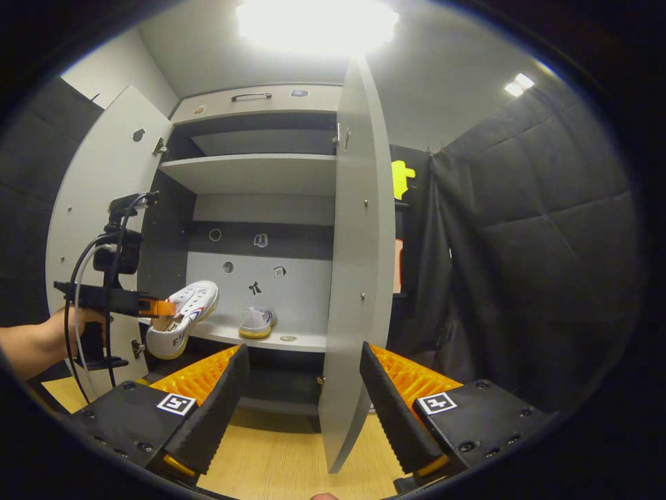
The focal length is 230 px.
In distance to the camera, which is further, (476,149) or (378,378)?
(476,149)

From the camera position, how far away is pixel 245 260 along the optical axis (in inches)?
26.03

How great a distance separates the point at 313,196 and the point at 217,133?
1.275ft

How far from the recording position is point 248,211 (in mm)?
679

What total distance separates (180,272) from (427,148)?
1.376m

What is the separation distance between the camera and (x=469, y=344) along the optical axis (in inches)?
29.74

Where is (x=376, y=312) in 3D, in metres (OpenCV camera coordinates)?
(0.033, 0.053, 0.159)

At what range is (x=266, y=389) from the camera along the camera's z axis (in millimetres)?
446

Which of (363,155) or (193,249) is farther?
(193,249)

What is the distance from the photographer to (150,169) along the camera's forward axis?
0.371 m

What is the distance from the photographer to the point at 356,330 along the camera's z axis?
0.674ft

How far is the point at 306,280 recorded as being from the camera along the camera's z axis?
2.216 ft

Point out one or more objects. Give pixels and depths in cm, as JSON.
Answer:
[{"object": "placed shoe", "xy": [257, 321], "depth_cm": 40.2}]

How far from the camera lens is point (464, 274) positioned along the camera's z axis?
2.845 ft

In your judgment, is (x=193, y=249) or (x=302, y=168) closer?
(x=302, y=168)

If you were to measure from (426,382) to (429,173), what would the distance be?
4.077 feet

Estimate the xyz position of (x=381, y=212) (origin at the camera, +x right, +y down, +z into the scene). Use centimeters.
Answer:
(3.8, -3.2, 16.7)

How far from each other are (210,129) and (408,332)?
1.201 m
